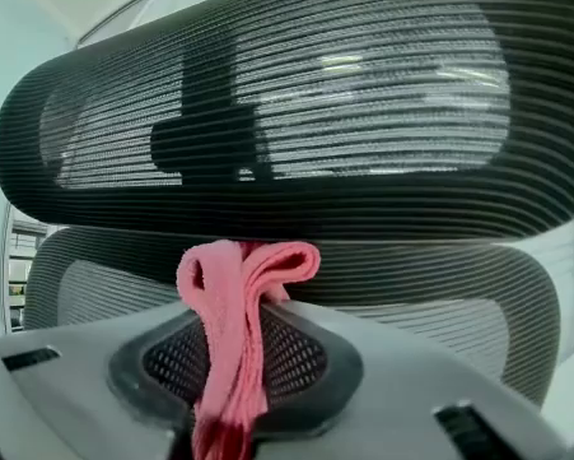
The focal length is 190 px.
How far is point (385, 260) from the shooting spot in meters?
0.131

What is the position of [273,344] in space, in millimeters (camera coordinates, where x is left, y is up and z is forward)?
(5, -56, 89)

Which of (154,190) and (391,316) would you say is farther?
(391,316)

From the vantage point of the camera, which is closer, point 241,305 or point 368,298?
point 241,305

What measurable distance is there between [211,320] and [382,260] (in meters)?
0.112

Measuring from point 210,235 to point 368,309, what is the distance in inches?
4.53

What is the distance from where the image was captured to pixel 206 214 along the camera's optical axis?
9.3cm

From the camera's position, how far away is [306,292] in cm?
13.2

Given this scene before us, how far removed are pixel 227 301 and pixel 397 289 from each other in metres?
0.114

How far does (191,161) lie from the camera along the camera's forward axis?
8.4 cm

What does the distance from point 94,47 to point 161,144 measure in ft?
0.389

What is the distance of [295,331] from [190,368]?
51mm

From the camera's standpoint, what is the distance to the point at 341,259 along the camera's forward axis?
13.4 centimetres

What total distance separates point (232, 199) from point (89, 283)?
0.665ft

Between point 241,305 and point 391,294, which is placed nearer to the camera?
point 241,305

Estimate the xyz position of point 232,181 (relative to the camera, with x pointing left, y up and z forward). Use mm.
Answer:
(26, 23, 87)

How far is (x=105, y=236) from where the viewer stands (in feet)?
0.475

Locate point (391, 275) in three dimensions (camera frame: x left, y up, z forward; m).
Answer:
(-0.072, -0.032, 0.130)

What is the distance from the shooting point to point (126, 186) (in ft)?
0.294

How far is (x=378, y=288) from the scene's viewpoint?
13.1 centimetres

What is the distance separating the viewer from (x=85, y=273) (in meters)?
0.140
